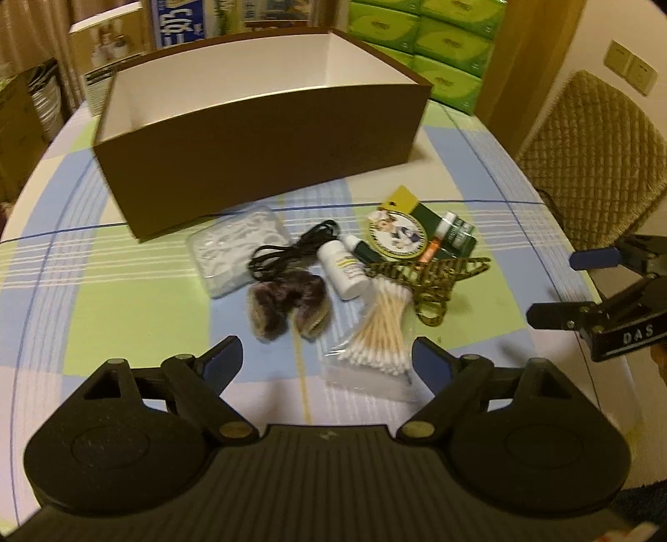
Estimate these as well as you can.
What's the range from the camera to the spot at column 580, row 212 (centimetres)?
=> 61.1
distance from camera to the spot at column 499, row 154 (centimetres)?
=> 43.1
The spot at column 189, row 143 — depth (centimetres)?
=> 22.1
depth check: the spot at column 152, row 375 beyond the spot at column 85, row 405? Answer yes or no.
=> yes
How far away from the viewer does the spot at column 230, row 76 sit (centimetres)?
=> 39.3
